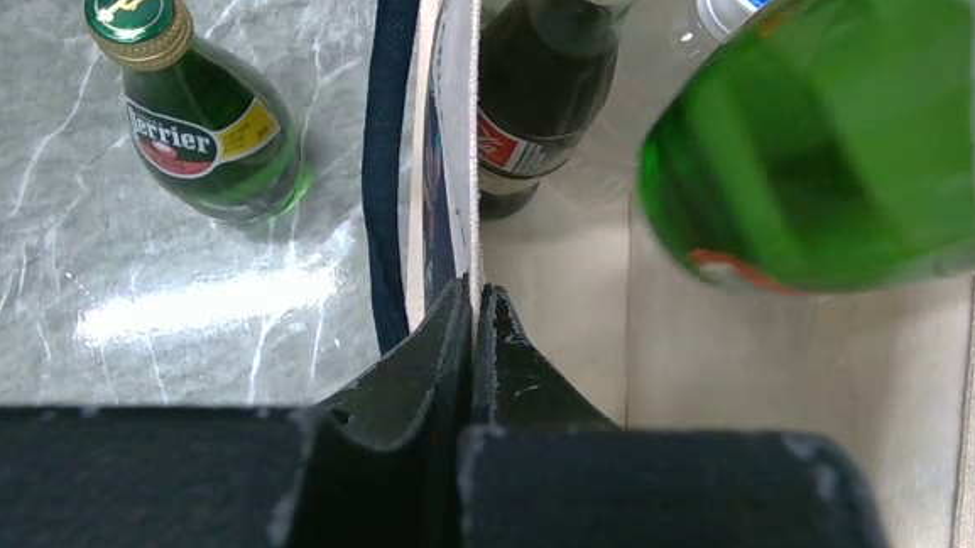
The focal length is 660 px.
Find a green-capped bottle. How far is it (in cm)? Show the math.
Pixel: (215, 137)
Edges: (137, 149), (230, 56)
Apparent size = √((230 - 137)² + (149 - 56)²) = 132 px
Actual size ≈ 5.3 cm
Depth = focal length · actual size / apparent size = 660 · 5.3 / 132 = 26.5 cm
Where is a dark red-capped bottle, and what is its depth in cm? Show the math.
Pixel: (550, 46)
Edges: (496, 15), (613, 73)
Apparent size = √((613 - 496)² + (73 - 15)²) = 131 px
Actual size ≈ 4.5 cm
Depth = focal length · actual size / apparent size = 660 · 4.5 / 131 = 22.7 cm
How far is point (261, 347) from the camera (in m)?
0.36
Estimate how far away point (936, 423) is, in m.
0.19
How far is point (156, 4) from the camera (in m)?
0.20
